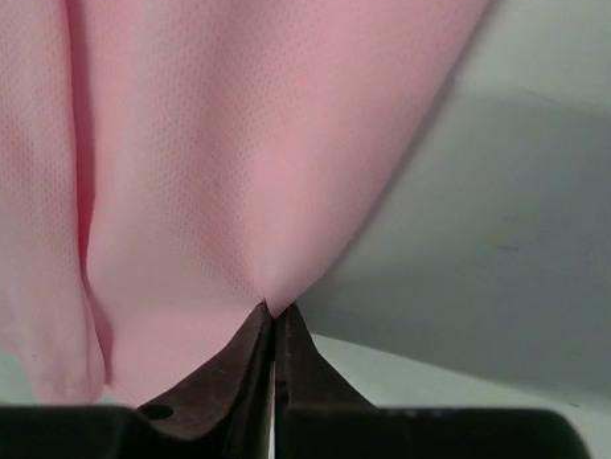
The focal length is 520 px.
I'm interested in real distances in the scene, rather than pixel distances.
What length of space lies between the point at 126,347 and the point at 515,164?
0.509 ft

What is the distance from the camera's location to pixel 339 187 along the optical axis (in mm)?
110

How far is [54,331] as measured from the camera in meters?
0.200

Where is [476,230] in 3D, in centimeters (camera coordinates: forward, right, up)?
(10.2, 3.3, 0.0)

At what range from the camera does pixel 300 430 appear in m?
0.033

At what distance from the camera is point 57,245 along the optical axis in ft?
0.554

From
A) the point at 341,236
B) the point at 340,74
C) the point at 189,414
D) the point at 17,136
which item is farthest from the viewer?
the point at 17,136

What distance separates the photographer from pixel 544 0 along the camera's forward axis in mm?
75

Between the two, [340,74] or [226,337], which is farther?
[226,337]

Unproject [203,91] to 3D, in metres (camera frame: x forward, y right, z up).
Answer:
(0.111, -0.022, 0.029)

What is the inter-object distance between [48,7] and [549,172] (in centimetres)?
11.2

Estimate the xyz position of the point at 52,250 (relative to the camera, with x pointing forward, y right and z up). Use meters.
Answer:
(0.171, -0.084, -0.007)

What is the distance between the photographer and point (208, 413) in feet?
0.239

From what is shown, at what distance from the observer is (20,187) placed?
15.6 centimetres

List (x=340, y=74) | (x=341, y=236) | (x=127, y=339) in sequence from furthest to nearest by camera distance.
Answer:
(x=127, y=339), (x=341, y=236), (x=340, y=74)

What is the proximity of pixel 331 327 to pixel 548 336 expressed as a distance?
0.175 ft

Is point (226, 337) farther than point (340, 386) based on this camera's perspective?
Yes

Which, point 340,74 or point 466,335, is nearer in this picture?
point 340,74

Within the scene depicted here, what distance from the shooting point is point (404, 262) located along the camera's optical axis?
0.377 ft

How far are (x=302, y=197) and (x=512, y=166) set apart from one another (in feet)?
0.145

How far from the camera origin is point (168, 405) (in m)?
0.076

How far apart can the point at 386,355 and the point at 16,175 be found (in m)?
0.120

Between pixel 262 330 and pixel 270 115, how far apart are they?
1.89 inches
